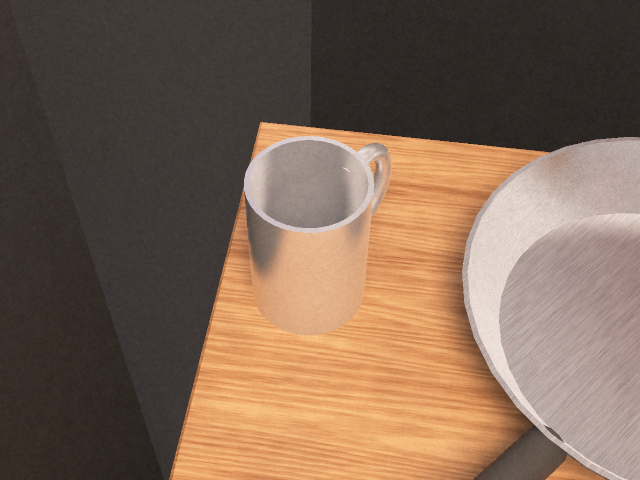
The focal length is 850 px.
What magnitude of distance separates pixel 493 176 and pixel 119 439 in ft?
1.832

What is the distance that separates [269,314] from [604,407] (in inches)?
7.45

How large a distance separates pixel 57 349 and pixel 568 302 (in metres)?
0.428

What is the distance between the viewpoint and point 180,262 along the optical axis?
5.438 feet

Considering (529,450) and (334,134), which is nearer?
(529,450)

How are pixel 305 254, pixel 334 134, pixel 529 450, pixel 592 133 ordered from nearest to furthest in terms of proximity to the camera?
pixel 529 450 < pixel 305 254 < pixel 334 134 < pixel 592 133

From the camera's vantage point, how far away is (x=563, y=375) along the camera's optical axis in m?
0.467

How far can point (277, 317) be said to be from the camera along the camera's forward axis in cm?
48.0

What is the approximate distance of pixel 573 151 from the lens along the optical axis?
1.702ft

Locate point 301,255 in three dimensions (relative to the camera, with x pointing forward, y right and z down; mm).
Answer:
(427, -9, 8)

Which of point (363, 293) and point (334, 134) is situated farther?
point (334, 134)

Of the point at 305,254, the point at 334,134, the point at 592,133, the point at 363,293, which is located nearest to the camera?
the point at 305,254

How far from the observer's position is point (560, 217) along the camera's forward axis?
1.741ft

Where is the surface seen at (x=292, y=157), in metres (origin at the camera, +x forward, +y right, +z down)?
(0.460, -0.015, -0.045)

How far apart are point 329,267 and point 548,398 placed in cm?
14.0

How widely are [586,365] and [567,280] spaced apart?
2.28 inches

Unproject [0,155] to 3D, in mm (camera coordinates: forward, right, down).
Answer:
(568, -214, -56)

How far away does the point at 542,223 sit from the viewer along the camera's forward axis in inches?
20.66

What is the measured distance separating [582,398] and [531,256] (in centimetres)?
9.7

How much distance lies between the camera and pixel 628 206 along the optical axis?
1.767 ft

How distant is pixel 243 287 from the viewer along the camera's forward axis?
0.505 metres

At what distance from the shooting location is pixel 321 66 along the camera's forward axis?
3.222ft

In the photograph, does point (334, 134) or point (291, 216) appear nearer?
point (291, 216)
